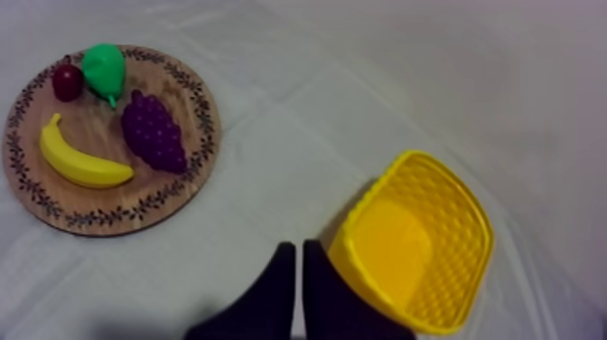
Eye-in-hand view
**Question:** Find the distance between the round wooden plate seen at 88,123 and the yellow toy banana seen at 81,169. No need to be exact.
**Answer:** 4 in

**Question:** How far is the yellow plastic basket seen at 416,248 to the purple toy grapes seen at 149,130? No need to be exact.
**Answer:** 15 in

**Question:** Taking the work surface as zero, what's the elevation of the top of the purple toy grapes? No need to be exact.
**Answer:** 2 in

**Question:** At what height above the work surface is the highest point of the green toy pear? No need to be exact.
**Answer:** 2 in

